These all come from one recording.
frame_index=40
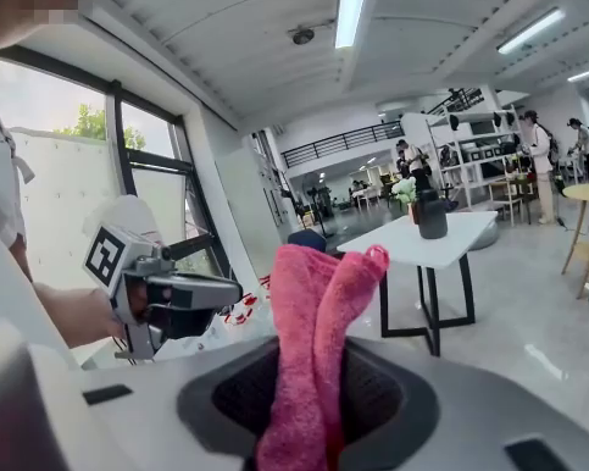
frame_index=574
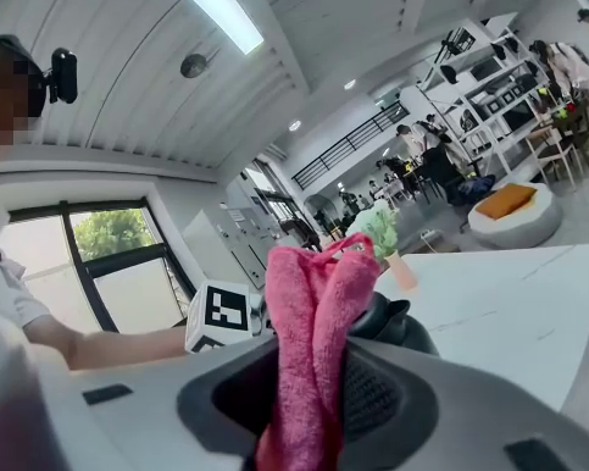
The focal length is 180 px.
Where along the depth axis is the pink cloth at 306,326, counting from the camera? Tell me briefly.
Somewhere near 0.09 m.

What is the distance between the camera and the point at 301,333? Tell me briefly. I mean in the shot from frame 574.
0.08 m.

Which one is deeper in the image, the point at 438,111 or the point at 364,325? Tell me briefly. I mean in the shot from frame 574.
The point at 438,111 lies farther out.

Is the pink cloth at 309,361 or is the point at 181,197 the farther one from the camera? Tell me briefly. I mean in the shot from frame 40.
The point at 181,197, I'd say.

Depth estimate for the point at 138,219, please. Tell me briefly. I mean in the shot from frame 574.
1.84 m.

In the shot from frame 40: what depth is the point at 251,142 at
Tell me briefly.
About 3.69 m from the camera.

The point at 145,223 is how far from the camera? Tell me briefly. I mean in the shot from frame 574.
That's 1.88 m.

